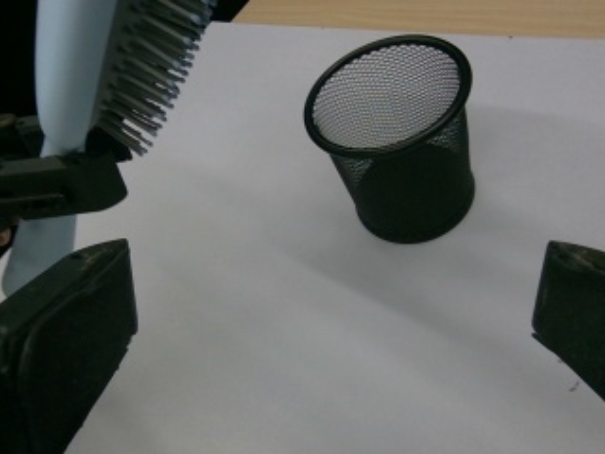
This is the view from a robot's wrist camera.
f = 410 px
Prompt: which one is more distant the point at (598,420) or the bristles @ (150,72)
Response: the point at (598,420)

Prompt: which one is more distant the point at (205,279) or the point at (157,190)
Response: the point at (157,190)

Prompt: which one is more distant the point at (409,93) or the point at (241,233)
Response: the point at (241,233)

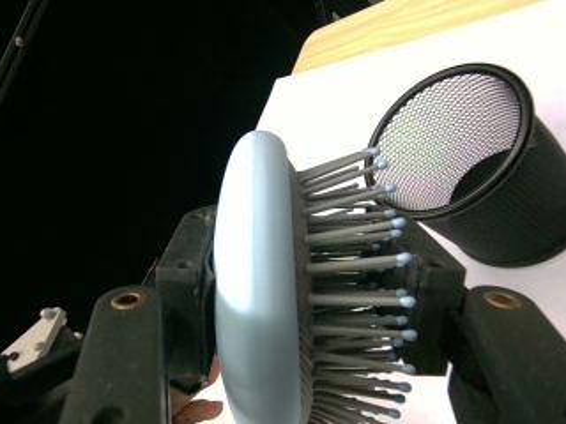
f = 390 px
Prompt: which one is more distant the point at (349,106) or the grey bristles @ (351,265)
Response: the point at (349,106)

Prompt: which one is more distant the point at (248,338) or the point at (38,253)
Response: the point at (38,253)

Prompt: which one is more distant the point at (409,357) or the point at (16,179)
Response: the point at (16,179)

